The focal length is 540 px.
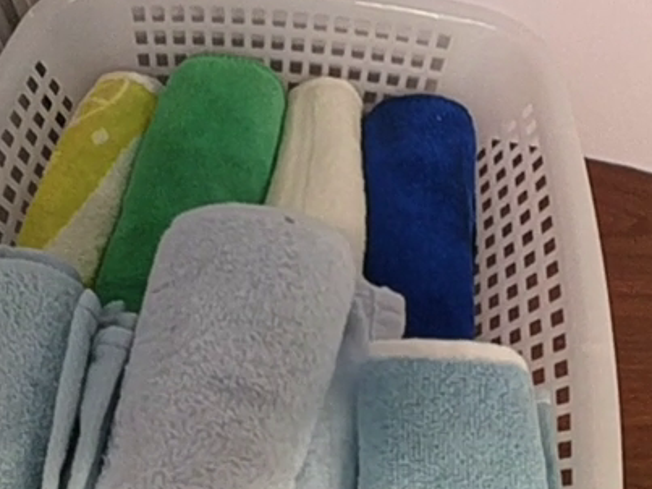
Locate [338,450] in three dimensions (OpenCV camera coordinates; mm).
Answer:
(3, 61, 153)

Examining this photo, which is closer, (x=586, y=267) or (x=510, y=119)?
(x=586, y=267)

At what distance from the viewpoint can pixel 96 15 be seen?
9.87 inches

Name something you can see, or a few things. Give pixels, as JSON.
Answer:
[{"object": "white mesh basket", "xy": [568, 378]}]

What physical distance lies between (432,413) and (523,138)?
0.497ft

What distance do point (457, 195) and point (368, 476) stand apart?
0.464 ft

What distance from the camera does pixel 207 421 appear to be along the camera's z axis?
14.0 centimetres

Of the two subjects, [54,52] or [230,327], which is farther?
[54,52]

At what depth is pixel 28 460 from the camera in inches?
5.67

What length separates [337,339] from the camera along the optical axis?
6.30 inches

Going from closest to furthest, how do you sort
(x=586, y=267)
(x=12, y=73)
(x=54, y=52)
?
(x=586, y=267)
(x=12, y=73)
(x=54, y=52)

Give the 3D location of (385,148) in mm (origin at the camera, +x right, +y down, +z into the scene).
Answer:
(29, -47, 263)

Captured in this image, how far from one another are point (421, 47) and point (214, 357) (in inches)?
7.59

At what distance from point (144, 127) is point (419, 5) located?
147 millimetres

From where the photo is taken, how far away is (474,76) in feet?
0.882

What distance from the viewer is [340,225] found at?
0.772 ft

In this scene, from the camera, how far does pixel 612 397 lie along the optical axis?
0.559 feet

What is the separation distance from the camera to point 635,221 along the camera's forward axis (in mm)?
335
